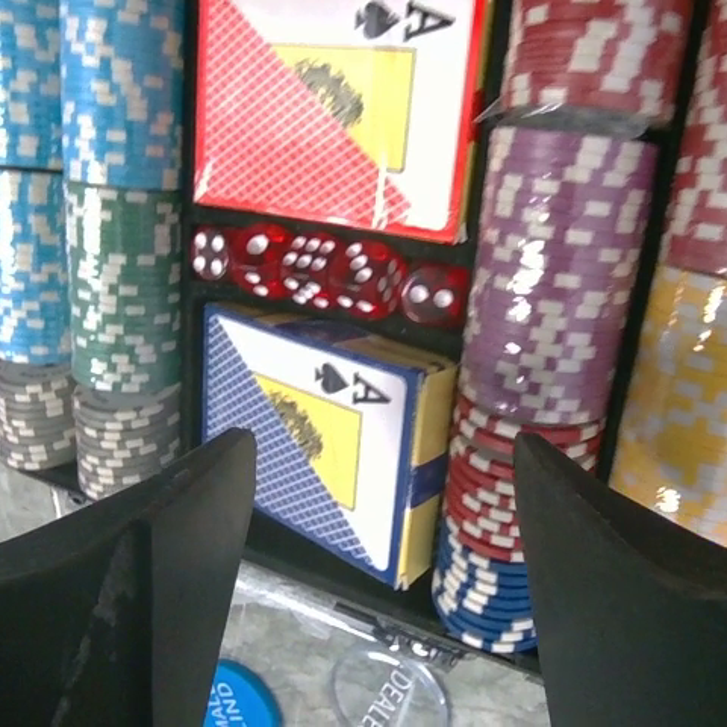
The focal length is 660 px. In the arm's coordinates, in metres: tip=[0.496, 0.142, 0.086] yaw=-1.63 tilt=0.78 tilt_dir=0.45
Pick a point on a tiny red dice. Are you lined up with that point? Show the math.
Tiny red dice: pixel (435, 288)
Spot straight below the gripper: (441, 404)
Offset right in the picture ~ -0.007 m
Offset up in the picture ~ 0.031 m
Picture right, in the arm's axes = (cos(yaw), sin(yaw)) = (cos(-1.63), sin(-1.63)) = (-0.059, -0.998)
Picture up, in the arm's axes = (-sin(yaw), cos(yaw)) = (0.998, -0.059)
Move = offset right * picture right + offset up * picture up = -0.007 * (-0.059, -0.998) + 0.031 * (0.998, -0.059) = (0.031, 0.005) m
New position = tip + move = (0.496, 0.142) + (0.031, 0.005) = (0.527, 0.147) m
Length of the move = sqrt(0.031**2 + 0.005**2) = 0.031 m
Lined up (within 0.02 m)? 0.031 >= 0.02, so no
